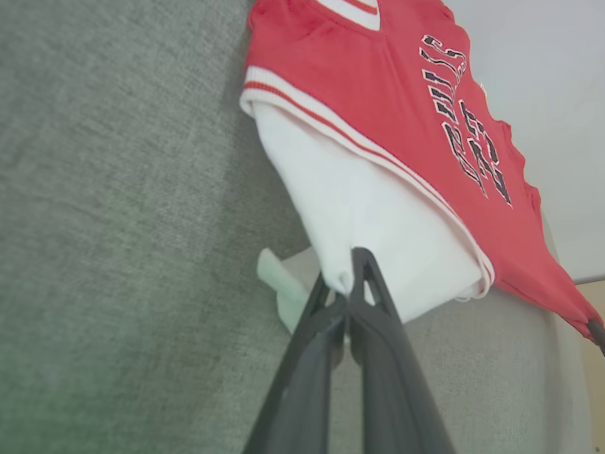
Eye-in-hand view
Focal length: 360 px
Input: Which is nearer to us in this shot, the surface at 175,154 or the surface at 101,309?
Output: In the depth comparison of the surface at 175,154 and the surface at 101,309, the closer one is the surface at 101,309.
Input: Next: the surface at 302,43 or the surface at 145,369, which is closer to the camera?
Output: Comparing how far the surface at 302,43 and the surface at 145,369 are from the camera, the nearer is the surface at 145,369.
Input: Estimate how far from the lens the surface at 95,187 is. Report lengths in centimeters.
Output: Looking through the camera, the surface at 95,187 is about 10.7 cm away.
Input: 8.2 cm — is the surface at 129,174 closer than that to the camera?
Output: No
